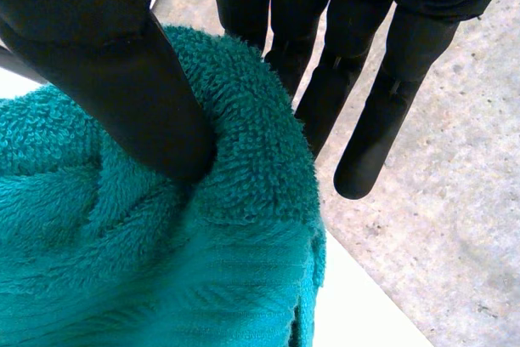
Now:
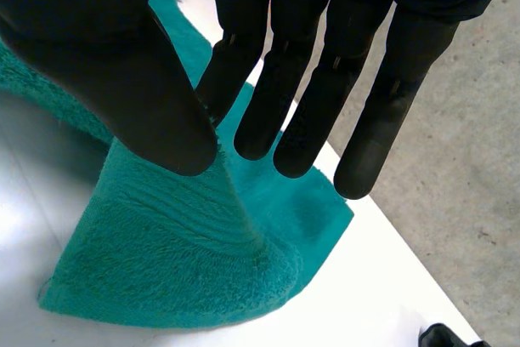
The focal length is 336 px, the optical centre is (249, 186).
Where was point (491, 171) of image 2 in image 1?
[479, 245]
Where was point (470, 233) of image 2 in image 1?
[469, 307]
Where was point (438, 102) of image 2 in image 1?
[418, 182]
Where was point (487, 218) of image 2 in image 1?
[483, 291]
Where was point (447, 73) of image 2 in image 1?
[423, 155]
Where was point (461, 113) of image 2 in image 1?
[442, 192]
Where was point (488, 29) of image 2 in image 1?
[453, 116]
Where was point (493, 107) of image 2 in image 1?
[470, 185]
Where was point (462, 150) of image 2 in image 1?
[448, 227]
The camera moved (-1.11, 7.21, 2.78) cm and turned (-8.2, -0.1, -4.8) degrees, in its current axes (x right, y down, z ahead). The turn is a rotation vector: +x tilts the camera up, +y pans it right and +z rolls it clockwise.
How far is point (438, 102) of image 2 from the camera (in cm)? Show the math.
Match in image 1: (418, 182)
Lens distortion: small
Without the rotation = (418, 182) rotated by (8.2, 0.1, 4.8) degrees = (422, 148)
Shift in y = 148 - 102 = 46 px
Pixels from centre = 148 - 186 = -38 px
Depth = (focal length · move down - pixels from centre · move ahead) / shift = (336 · 7.21 - (-38) · 2.78) / 46 = (2422.56 - (-105.64)) / 46 = 2528.2 / 46 = 55.0 cm
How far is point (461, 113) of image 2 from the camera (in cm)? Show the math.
Match in image 1: (442, 192)
Lens distortion: small
Without the rotation = (442, 192) rotated by (8.2, 0.1, 4.8) degrees = (444, 160)
Shift in y = 160 - 113 = 47 px
Pixels from centre = 160 - 186 = -26 px
Depth = (focal length · move down - pixels from centre · move ahead) / shift = (336 · 7.21 - (-26) · 2.78) / 47 = (2422.56 - (-72.28)) / 47 = 2494.84 / 47 = 53.1 cm
